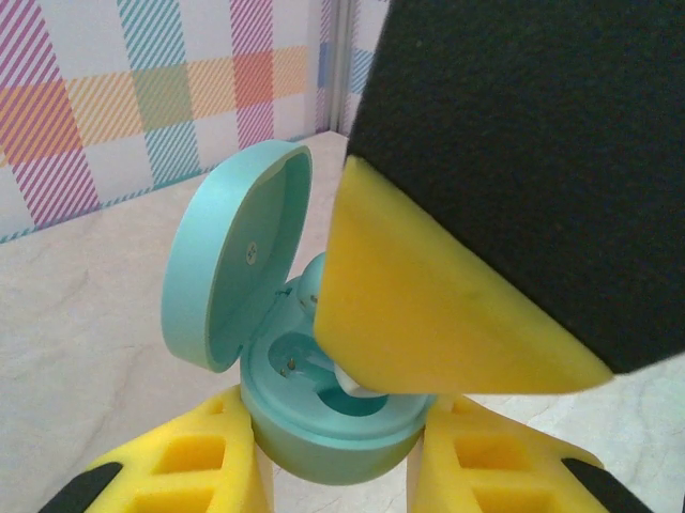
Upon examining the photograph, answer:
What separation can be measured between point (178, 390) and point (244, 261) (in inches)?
13.01

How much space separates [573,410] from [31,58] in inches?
27.30

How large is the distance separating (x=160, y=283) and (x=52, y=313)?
0.108 meters

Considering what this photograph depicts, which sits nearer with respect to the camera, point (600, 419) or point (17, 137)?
point (600, 419)

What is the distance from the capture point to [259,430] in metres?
0.073

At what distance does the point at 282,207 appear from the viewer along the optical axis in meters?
0.106

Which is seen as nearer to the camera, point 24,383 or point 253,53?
point 24,383

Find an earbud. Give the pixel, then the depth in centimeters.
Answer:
(353, 386), 7.1 centimeters

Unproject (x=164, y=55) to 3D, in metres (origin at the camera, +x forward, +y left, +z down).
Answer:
(0.598, 0.247, -0.292)

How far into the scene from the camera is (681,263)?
0.036 meters

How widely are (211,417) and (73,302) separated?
452mm

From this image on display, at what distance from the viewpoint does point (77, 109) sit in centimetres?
54.0

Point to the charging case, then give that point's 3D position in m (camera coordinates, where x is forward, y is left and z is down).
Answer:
[321, 445], at (0.067, 0.002, 0.030)

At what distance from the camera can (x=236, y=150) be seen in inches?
30.45

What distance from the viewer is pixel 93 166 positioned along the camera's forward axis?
1.926ft

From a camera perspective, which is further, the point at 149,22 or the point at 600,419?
the point at 149,22

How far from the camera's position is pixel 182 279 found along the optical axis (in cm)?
6.5

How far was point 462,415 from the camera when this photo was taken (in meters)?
0.075

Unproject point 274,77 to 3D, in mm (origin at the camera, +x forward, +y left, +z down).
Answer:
(774, 115, -334)
